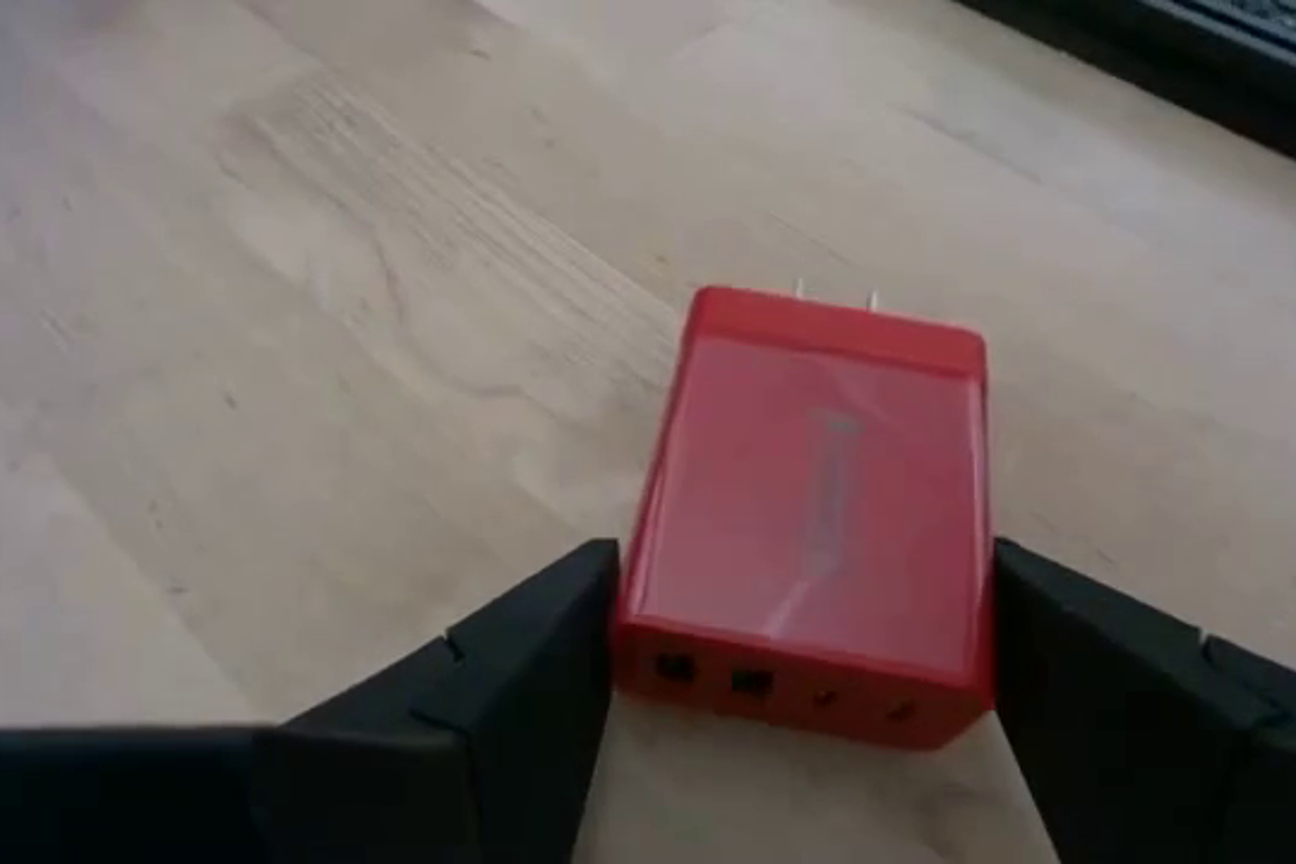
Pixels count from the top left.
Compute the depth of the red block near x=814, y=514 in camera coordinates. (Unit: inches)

3.8 inches

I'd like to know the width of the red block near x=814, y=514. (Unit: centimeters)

4.4 centimeters

